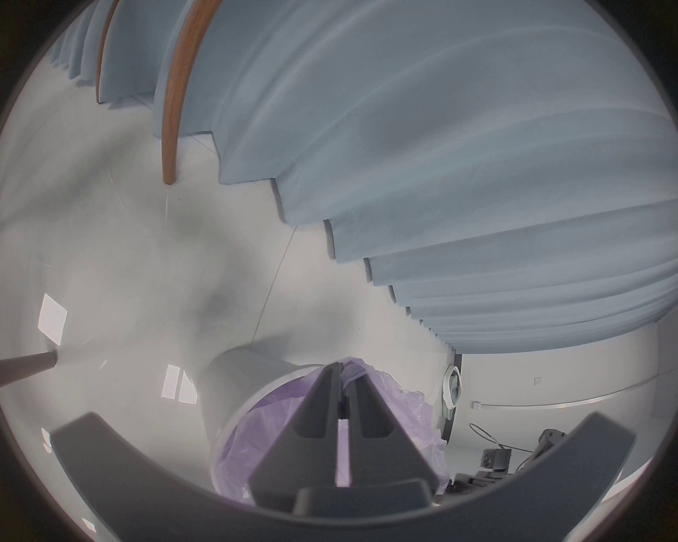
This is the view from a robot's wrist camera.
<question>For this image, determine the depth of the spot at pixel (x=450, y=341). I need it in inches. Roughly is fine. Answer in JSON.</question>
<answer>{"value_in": 57}</answer>
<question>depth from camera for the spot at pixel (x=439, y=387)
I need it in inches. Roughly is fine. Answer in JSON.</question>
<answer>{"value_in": 52}</answer>
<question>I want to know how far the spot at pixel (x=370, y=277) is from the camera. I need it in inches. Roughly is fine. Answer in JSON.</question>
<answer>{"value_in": 29}</answer>
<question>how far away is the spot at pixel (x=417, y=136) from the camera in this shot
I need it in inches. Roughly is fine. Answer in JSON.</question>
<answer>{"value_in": 8}</answer>
